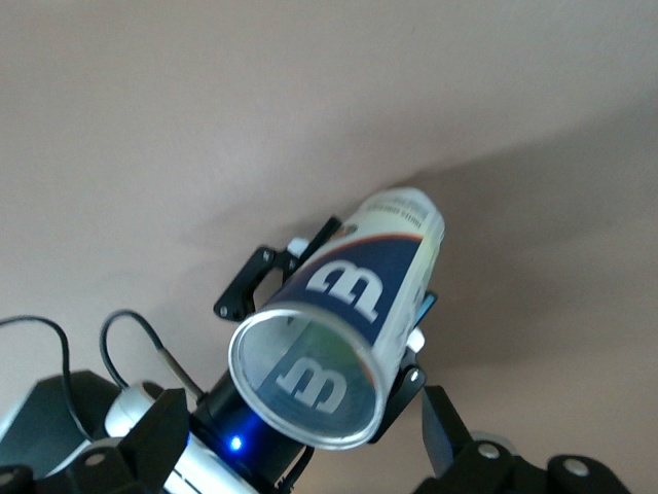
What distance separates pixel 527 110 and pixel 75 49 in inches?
16.76

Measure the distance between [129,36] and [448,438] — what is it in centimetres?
42.2

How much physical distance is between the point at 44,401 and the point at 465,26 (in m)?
0.413

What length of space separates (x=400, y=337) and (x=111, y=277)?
47.6 cm

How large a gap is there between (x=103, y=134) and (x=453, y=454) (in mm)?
463

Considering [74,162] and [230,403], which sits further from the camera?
[74,162]

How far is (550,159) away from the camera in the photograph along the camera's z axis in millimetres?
288

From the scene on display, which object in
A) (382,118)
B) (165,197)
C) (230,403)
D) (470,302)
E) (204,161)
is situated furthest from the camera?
(165,197)

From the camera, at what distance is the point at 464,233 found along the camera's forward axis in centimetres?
33.4

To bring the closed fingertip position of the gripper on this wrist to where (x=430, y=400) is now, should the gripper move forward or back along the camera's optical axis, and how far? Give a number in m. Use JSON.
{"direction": "back", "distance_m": 0.028}

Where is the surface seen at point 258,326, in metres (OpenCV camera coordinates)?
(-0.034, 0.037, 0.187)

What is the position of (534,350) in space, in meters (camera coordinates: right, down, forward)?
(0.184, 0.092, 0.358)

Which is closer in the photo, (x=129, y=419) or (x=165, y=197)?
(x=129, y=419)

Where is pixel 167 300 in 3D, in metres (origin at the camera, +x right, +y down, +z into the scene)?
(-0.211, 0.066, 0.509)

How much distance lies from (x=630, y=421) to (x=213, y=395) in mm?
366

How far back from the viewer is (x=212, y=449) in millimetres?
212

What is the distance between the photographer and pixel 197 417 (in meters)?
0.223

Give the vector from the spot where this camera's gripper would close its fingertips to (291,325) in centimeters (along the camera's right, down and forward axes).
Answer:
(-1.0, -2.0, 4.1)

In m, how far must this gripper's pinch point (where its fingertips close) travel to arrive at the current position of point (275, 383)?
0.041

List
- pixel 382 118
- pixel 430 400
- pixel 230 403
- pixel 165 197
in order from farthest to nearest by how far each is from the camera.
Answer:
pixel 165 197 → pixel 382 118 → pixel 230 403 → pixel 430 400

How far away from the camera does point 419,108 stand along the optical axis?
0.305 meters

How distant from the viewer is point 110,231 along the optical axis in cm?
49.3

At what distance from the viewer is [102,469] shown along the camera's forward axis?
0.098m

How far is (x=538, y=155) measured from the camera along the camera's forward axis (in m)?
0.290

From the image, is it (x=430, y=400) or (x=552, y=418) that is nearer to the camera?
(x=430, y=400)

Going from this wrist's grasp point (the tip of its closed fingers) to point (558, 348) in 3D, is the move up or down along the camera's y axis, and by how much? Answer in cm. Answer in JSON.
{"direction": "down", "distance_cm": 2.8}

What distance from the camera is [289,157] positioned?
362 millimetres
